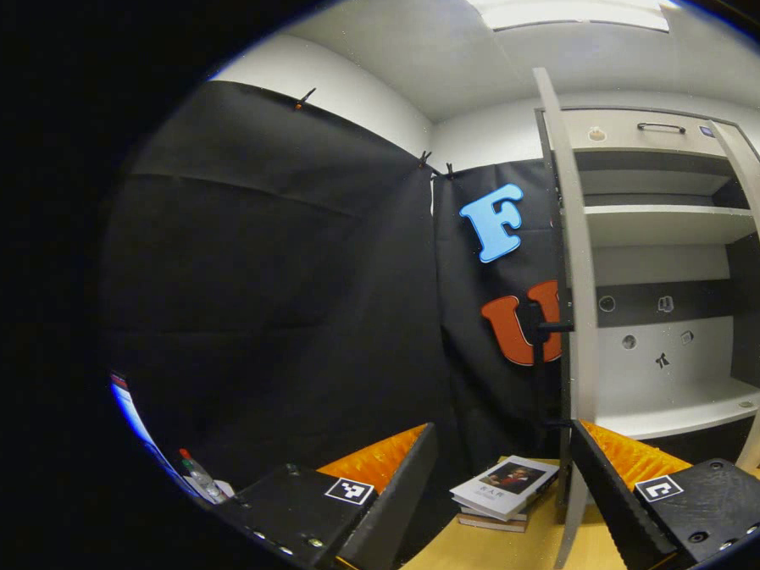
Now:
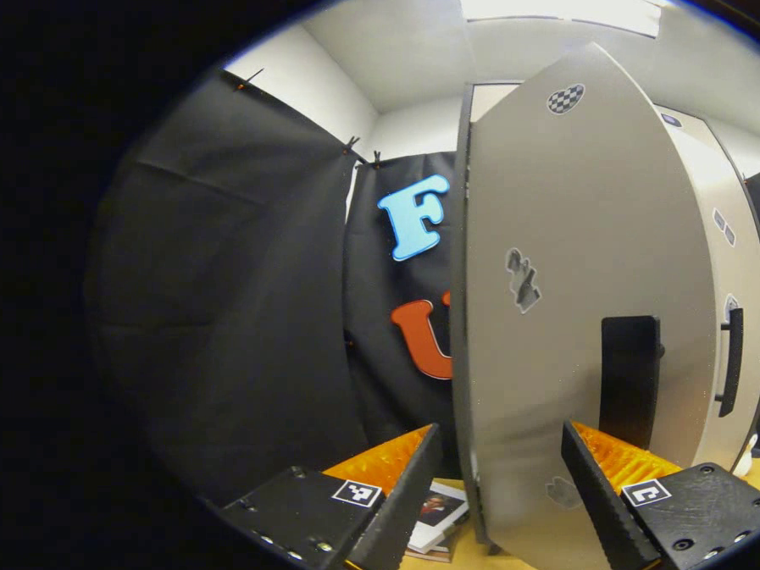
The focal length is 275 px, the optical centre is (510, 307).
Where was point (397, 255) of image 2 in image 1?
[484, 257]
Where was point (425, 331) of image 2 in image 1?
[512, 323]
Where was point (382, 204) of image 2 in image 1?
[463, 212]
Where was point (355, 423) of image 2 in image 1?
[446, 408]
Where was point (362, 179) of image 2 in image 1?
[439, 189]
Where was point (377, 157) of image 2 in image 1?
[450, 168]
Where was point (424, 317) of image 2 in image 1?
[511, 311]
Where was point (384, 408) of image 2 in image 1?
[472, 394]
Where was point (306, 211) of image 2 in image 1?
[396, 222]
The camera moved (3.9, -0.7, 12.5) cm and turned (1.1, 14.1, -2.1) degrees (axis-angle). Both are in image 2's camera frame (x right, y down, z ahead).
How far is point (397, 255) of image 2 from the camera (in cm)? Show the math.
In image 1: (484, 257)
Lens distortion: too large to triangulate
Estimated depth ≈ 86.9 cm
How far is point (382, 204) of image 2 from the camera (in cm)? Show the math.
In image 1: (463, 212)
Lens distortion: too large to triangulate
Estimated depth ≈ 84.9 cm
